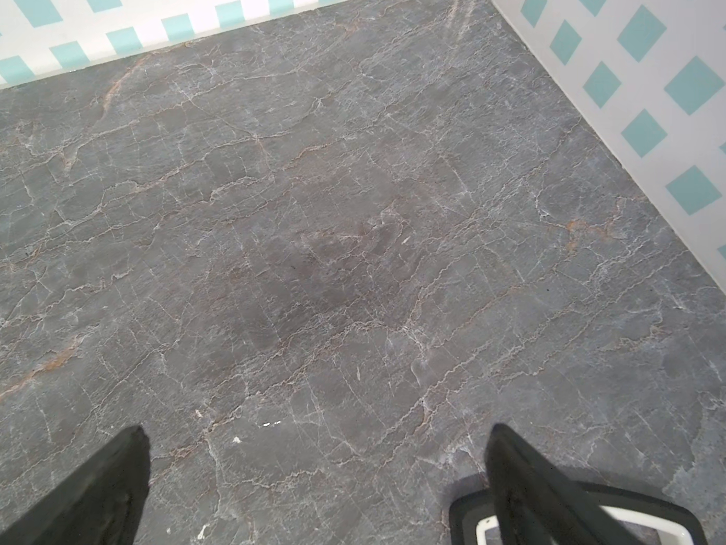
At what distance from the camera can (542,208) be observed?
0.30 meters

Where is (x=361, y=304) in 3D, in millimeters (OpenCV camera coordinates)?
(-3, 21, 256)

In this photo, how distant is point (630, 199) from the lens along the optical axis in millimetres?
306

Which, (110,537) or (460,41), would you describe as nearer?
(110,537)

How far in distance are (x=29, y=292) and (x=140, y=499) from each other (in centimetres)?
24.6

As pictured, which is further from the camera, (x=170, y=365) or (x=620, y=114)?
(x=620, y=114)

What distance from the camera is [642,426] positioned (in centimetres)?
24.6

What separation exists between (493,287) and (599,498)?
4.81 inches

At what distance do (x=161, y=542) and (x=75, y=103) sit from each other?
352 mm

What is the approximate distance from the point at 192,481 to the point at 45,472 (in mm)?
93

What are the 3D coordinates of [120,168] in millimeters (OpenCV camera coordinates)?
(-213, -85, 277)

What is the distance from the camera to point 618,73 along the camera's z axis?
0.35 m

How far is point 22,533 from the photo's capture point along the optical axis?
0.185 ft

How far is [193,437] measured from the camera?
0.708 ft

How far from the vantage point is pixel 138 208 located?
266 mm

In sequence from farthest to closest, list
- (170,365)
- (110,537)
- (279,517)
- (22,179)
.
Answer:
(22,179), (170,365), (279,517), (110,537)

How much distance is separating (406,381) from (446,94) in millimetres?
246

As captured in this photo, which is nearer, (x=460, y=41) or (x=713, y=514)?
(x=713, y=514)

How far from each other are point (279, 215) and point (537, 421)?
0.723 ft

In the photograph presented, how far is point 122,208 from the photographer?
0.26 m

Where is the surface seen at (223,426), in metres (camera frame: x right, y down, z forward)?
(-0.090, 0.091, 0.220)

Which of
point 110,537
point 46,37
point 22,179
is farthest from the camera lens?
point 46,37

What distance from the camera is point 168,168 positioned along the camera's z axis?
0.28 metres
